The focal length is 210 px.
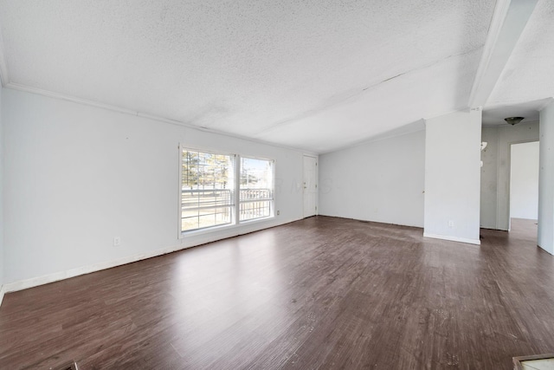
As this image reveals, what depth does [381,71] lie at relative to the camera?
103 inches

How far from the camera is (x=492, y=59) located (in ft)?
7.80

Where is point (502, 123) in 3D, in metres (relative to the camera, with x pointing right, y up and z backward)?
(5.33, 1.45, -5.03)

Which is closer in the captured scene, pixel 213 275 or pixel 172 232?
pixel 213 275

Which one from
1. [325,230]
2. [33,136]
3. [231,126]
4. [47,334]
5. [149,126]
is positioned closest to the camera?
[47,334]

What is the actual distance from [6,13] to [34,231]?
6.85ft

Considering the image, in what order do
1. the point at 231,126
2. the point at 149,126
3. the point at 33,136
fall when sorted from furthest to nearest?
1. the point at 231,126
2. the point at 149,126
3. the point at 33,136

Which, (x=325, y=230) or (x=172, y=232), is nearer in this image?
(x=172, y=232)

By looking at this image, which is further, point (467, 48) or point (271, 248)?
point (271, 248)

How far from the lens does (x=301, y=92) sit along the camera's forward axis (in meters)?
2.92

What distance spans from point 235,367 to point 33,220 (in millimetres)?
2731

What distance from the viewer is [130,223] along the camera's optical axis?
305 centimetres

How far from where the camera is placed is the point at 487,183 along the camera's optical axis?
17.5 ft

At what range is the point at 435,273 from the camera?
2744 millimetres

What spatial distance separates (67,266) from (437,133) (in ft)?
21.1

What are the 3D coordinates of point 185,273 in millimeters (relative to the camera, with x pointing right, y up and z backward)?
(-1170, -1131, -2725)

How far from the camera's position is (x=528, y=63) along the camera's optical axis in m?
2.59

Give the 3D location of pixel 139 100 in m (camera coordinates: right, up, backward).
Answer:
(-1.75, 1.08, -2.72)

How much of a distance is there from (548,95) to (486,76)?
1.64m

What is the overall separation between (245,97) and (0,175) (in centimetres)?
267

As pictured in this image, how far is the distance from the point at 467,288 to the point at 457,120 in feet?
11.0

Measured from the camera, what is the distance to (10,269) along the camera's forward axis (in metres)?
2.24

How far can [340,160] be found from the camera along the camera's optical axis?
23.0 ft
